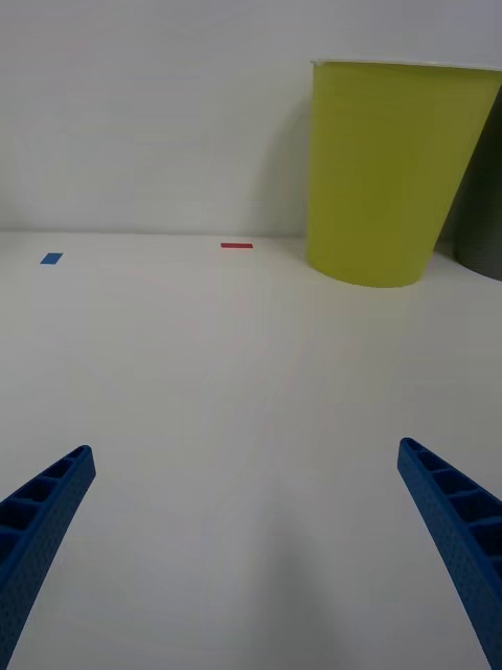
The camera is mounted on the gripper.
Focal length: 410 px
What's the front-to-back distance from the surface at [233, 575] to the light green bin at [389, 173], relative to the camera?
22.8 cm
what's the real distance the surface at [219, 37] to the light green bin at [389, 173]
27.1 cm
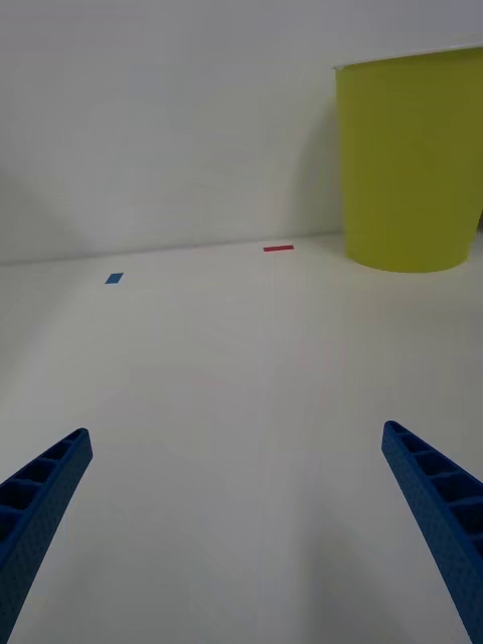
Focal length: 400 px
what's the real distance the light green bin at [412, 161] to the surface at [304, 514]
37.6 cm
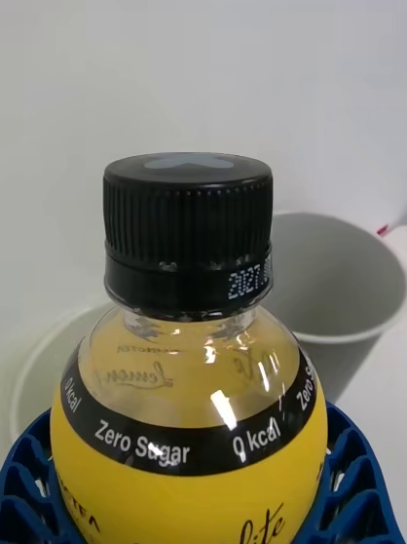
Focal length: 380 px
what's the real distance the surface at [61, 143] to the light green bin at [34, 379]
20.5 cm
